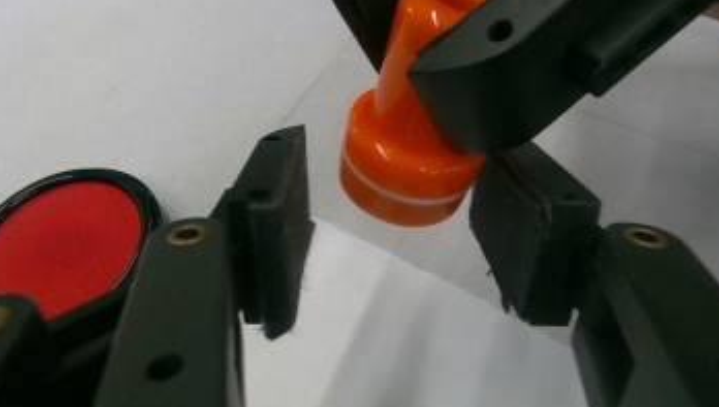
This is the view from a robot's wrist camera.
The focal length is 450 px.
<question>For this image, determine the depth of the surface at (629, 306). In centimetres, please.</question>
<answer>5.1 centimetres</answer>
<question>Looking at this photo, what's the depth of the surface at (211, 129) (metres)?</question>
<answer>0.199 metres</answer>
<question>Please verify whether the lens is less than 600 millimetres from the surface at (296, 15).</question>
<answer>yep</answer>
